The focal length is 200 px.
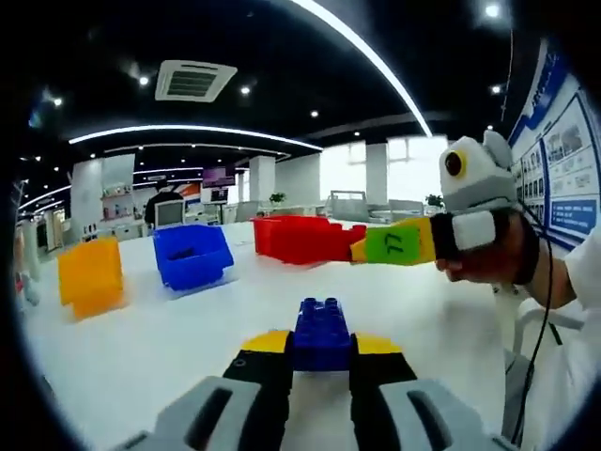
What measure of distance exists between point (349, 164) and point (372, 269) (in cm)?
524.2

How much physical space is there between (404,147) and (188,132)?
519.2 centimetres

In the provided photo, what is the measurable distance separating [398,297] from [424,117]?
13.827 feet

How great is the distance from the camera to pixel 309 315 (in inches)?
5.22

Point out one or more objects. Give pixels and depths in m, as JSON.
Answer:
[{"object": "blue toy block", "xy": [322, 334], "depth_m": 0.107}]

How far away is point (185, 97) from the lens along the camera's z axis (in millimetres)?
1680

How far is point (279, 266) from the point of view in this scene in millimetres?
354

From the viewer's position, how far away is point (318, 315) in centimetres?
13.2

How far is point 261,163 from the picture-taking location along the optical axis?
5.24 metres

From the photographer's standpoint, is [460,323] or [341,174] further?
[341,174]

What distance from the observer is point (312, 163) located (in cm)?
539.8

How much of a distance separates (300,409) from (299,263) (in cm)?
28.1

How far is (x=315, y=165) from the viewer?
5.37 m

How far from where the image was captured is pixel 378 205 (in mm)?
4652

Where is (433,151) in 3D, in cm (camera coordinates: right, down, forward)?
(282.0, -216.4, 371.9)

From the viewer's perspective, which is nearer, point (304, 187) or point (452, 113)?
point (452, 113)

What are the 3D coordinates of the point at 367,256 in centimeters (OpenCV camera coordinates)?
(2.9, 0.8, 10.7)

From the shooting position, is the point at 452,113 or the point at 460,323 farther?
the point at 452,113
